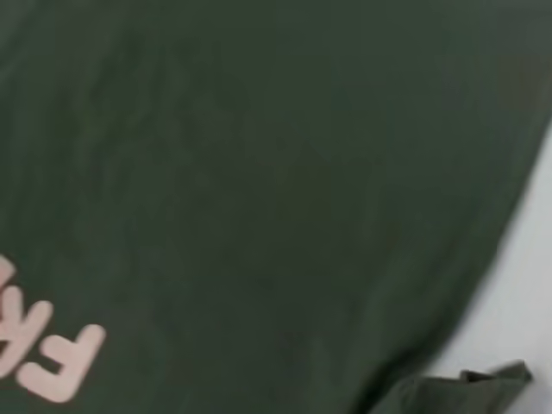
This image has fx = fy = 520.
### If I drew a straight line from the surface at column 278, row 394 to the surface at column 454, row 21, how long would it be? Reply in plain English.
The distance separating the surface at column 278, row 394 and the surface at column 454, row 21 is roughly 30.4 centimeters.

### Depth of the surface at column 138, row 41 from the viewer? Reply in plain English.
The z-distance from the camera to the surface at column 138, row 41 is 41.7 centimeters.

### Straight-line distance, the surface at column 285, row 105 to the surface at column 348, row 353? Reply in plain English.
The surface at column 285, row 105 and the surface at column 348, row 353 are 18.1 centimeters apart.

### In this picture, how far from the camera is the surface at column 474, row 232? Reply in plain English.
The camera is separated from the surface at column 474, row 232 by 32.6 centimeters.

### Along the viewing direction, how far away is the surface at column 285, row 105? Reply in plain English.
The surface at column 285, row 105 has a depth from the camera of 37.9 centimeters.

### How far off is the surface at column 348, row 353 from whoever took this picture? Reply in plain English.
Looking through the camera, the surface at column 348, row 353 is about 29.5 centimeters away.

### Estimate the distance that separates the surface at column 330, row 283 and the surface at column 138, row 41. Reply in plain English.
The surface at column 330, row 283 and the surface at column 138, row 41 are 24.9 centimeters apart.

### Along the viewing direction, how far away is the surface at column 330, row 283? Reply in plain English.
The z-distance from the camera to the surface at column 330, row 283 is 31.5 centimeters.

